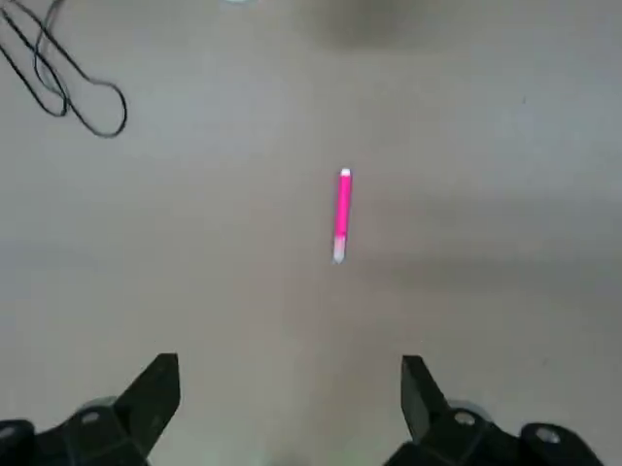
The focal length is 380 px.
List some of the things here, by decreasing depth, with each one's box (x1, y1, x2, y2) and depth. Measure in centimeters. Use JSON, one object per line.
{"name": "pink pen", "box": [333, 168, 352, 264], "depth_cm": 54.1}
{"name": "black cable", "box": [0, 0, 127, 138], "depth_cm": 53.9}

